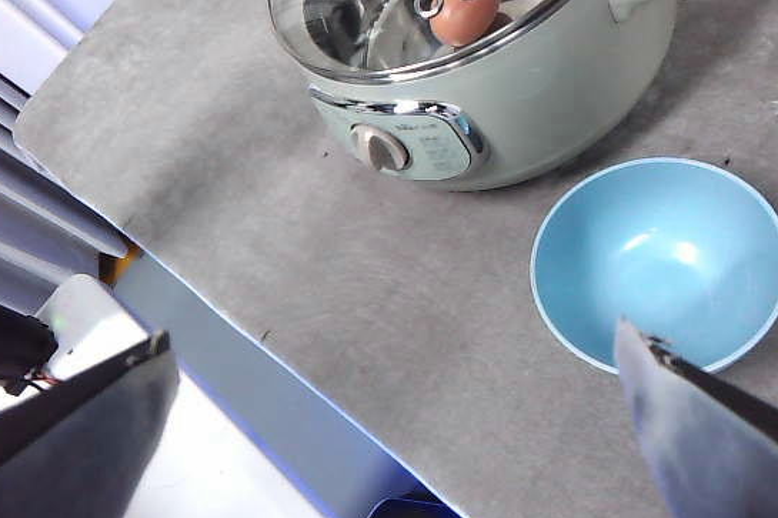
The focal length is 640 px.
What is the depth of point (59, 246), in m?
1.580
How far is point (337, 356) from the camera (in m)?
0.436
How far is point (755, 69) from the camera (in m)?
0.404
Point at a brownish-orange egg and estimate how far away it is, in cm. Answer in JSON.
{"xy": [463, 20], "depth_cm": 42.4}
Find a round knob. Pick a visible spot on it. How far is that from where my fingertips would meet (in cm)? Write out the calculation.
Where the fingertips would meet: pixel (402, 349), depth ≈ 13.4 cm
Round knob: pixel (377, 147), depth ≈ 38.7 cm
Ahead = object depth - fingertip depth = 38.7 - 13.4 = 25.3 cm
Right of the fingertips ≈ -1.5 cm
Down from the fingertips ≈ -7.3 cm
Total distance = sqrt(ahead^2 + right^2 + down^2) = sqrt(25.3^2 + (-1.5)^2 + (-7.3)^2) = 26.4 cm
